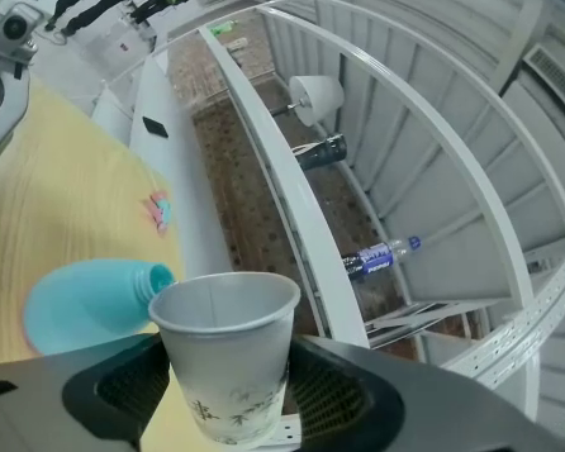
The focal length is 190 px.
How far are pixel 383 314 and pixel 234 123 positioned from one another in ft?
5.15

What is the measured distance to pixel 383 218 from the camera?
923 mm

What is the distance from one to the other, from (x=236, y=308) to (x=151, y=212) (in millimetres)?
305

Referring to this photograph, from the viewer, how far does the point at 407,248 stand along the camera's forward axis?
445 millimetres

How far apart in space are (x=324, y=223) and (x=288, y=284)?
0.27m

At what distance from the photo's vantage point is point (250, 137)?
1.24m

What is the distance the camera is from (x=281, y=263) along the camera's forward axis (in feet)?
3.22

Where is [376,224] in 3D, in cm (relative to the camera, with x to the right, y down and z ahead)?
(46.0, -1.0, 94.0)

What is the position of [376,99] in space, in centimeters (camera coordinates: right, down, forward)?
(35.1, -44.0, 62.0)

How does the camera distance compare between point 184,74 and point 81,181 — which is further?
point 184,74

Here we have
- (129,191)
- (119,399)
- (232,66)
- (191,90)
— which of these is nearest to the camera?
(119,399)

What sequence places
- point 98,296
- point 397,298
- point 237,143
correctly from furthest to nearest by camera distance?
point 237,143, point 397,298, point 98,296

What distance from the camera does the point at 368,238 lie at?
39.14 inches

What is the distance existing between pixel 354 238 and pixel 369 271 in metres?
0.60

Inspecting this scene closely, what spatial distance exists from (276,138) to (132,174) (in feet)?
1.05

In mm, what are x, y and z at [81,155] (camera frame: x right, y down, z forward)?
(-271, -111, 169)

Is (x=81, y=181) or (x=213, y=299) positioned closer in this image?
(x=213, y=299)

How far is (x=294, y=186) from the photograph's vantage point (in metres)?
0.38

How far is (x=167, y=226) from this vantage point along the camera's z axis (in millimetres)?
333

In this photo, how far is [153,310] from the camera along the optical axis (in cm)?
6.5

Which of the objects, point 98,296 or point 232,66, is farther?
point 232,66

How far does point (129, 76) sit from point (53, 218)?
1666mm

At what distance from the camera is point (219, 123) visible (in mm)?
1422
